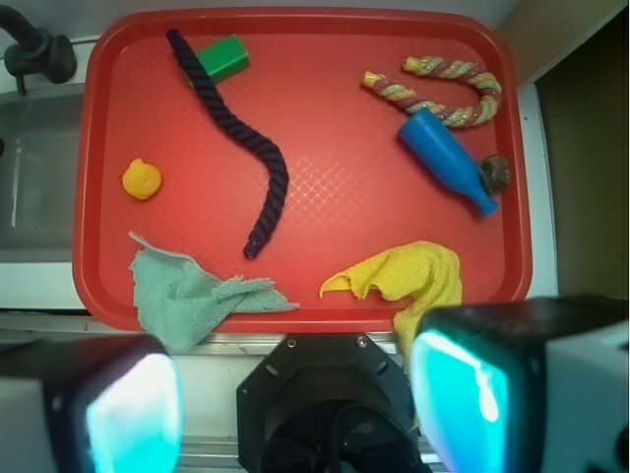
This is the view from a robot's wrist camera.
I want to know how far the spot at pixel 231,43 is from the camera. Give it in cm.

30.1 centimeters

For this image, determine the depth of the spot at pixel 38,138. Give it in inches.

12.4 inches

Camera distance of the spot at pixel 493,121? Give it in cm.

31.1 centimeters

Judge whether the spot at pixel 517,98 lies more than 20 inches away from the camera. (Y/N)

N

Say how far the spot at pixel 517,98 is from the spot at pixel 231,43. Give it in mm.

282 millimeters

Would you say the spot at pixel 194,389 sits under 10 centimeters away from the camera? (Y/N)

N

